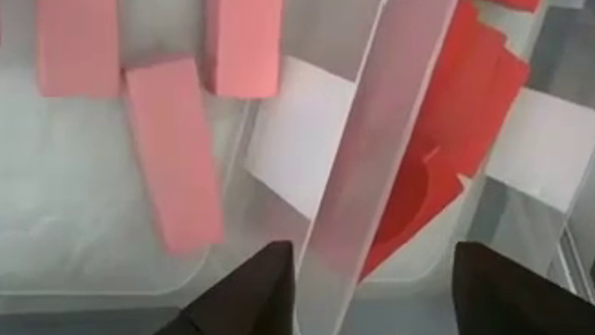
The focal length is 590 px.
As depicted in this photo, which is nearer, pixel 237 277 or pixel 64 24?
pixel 237 277

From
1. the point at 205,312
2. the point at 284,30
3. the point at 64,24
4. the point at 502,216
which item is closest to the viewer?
the point at 205,312

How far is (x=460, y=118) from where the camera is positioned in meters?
0.27

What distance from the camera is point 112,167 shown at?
8.74 inches

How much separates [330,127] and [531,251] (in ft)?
0.48

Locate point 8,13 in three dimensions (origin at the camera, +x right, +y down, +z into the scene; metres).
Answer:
(-0.091, -0.049, 0.187)

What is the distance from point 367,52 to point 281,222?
3.08 inches

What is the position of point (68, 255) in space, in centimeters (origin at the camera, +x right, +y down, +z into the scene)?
(-8.7, 3.4, 22.6)

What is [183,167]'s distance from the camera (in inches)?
8.30

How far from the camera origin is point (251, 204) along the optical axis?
0.25 metres

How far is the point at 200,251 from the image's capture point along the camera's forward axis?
0.25 m

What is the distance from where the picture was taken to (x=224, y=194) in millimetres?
248

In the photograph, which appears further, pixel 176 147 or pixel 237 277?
pixel 176 147

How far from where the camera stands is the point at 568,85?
28.4 centimetres

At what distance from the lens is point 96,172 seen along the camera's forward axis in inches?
8.64

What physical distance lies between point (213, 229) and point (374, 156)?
7.6 centimetres

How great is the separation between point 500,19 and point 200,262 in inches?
7.17

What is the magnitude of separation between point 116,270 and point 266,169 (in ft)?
0.24

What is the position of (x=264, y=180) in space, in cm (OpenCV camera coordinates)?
(-1.3, 0.5, 23.2)

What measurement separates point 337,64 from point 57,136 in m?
0.10

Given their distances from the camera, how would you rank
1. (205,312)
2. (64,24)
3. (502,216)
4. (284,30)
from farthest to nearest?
1. (502,216)
2. (284,30)
3. (64,24)
4. (205,312)

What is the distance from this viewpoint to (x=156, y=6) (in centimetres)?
20.8

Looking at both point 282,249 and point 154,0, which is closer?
point 282,249
